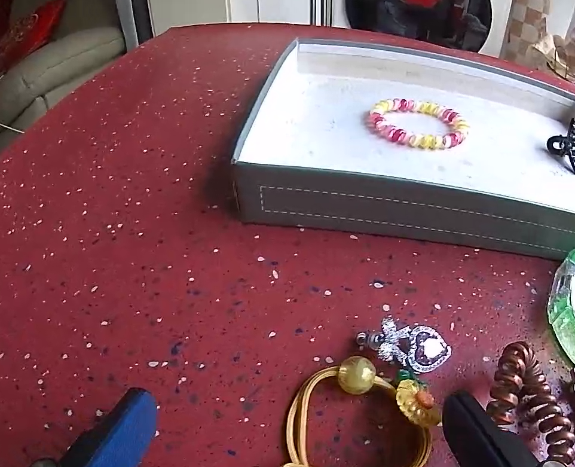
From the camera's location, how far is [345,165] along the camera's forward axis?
0.693 ft

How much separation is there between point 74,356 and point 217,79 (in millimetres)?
279

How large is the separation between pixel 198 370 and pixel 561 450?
0.139 m

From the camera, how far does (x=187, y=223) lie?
18.6 centimetres

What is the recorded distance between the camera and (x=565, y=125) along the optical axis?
28.3 cm

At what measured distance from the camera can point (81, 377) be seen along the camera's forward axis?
12.7 centimetres

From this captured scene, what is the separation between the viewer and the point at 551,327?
136 millimetres

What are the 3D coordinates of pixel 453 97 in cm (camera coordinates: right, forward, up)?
(14.5, 29.2, 12.7)

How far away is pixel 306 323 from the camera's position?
0.143m

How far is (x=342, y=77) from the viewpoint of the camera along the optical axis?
312 mm

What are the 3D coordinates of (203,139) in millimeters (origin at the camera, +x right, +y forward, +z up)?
(-58, 245, 66)

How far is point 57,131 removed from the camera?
0.953 ft

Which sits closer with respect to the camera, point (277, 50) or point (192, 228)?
point (192, 228)

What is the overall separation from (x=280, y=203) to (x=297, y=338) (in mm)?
63

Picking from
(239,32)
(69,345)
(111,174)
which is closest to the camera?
(69,345)

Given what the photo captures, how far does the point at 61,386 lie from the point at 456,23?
1348mm

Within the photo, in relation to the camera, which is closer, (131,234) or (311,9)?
(131,234)

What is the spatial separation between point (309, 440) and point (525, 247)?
0.143 m

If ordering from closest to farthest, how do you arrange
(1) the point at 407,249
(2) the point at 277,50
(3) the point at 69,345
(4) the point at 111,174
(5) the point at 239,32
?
(3) the point at 69,345
(1) the point at 407,249
(4) the point at 111,174
(2) the point at 277,50
(5) the point at 239,32

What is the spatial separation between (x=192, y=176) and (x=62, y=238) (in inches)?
3.39

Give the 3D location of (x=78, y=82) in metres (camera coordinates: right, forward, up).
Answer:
(-0.613, 0.906, 0.469)

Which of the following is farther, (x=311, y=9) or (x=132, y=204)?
(x=311, y=9)

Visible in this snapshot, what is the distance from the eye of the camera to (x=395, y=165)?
211 mm
